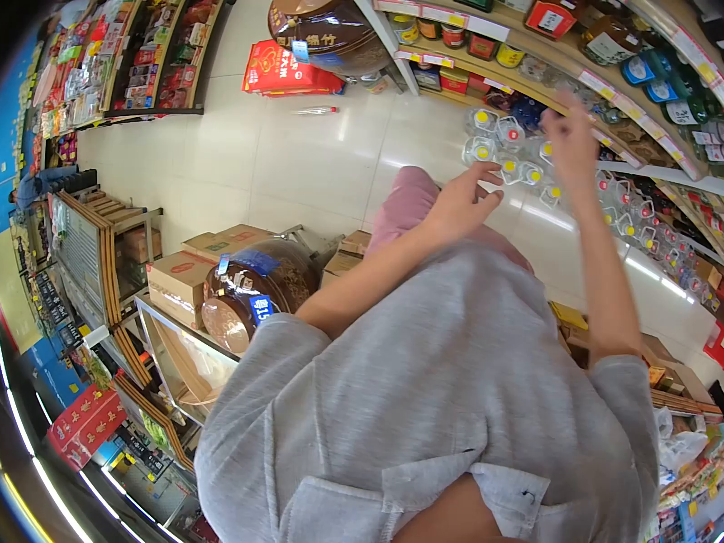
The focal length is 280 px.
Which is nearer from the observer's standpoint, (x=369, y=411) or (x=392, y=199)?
(x=369, y=411)

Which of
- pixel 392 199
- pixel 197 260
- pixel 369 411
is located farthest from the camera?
pixel 197 260

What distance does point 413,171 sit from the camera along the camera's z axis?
803 millimetres

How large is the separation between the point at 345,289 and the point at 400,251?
9.2 centimetres

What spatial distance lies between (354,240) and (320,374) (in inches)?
49.28

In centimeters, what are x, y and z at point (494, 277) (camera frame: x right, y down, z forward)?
(19.5, 0.8, 38.2)

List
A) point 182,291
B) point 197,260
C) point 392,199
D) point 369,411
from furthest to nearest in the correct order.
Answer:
1. point 197,260
2. point 182,291
3. point 392,199
4. point 369,411

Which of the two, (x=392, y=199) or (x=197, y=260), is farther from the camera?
(x=197, y=260)

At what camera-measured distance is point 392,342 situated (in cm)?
26.6

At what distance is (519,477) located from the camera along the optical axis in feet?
0.401

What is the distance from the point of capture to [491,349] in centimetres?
27.1

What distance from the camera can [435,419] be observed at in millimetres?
196

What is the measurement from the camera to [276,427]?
7.18 inches

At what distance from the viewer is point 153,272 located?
110.6 cm

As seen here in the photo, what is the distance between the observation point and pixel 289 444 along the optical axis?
17.3 cm

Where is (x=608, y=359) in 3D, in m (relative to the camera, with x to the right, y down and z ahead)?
(0.321, 0.116, 0.247)

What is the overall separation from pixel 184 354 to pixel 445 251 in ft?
5.022

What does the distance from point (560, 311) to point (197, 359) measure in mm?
2079

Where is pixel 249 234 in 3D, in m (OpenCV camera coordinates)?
(-0.757, -0.246, 1.765)

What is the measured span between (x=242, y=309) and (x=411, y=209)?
68.1 centimetres

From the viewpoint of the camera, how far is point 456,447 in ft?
0.568

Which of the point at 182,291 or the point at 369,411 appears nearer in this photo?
the point at 369,411

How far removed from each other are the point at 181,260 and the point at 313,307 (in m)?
1.210
